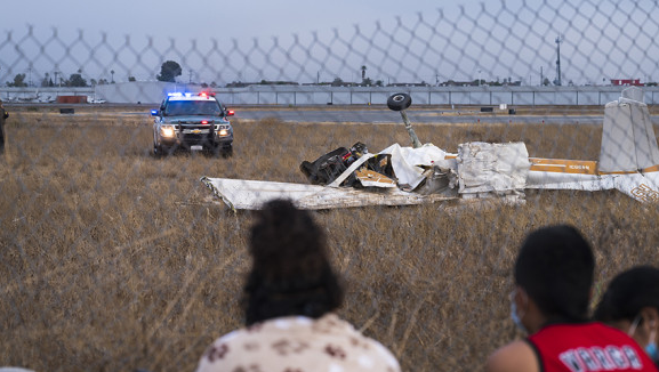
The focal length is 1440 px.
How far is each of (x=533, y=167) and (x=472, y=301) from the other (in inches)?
291

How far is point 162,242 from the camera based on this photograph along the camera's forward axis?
1155 centimetres

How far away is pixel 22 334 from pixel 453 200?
7697 mm

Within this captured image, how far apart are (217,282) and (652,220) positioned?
10.3 feet

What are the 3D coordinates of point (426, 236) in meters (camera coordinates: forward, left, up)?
(11.50, -0.78, -0.41)

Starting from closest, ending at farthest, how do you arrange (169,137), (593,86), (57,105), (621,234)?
1. (57,105)
2. (593,86)
3. (621,234)
4. (169,137)

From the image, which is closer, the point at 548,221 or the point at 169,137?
the point at 548,221

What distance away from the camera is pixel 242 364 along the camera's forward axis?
3.37 metres

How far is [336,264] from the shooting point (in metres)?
9.86

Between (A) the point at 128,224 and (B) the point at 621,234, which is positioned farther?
(A) the point at 128,224

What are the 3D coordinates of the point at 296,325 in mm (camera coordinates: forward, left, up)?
(3526, 81, -343)

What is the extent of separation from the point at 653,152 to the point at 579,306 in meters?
10.7

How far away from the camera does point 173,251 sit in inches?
436

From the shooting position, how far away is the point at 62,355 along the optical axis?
6.93 metres

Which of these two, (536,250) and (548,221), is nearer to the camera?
(536,250)

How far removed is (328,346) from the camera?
346 centimetres

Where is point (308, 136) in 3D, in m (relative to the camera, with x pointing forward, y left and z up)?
(15.04, 0.22, 0.52)

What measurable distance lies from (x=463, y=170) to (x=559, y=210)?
1.46 meters

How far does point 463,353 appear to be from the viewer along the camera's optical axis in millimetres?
6898

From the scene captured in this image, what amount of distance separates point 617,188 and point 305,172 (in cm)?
419

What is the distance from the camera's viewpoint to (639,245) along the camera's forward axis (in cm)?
879

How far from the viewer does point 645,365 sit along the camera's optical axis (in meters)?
4.11

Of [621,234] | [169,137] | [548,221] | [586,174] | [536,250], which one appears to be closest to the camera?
[536,250]
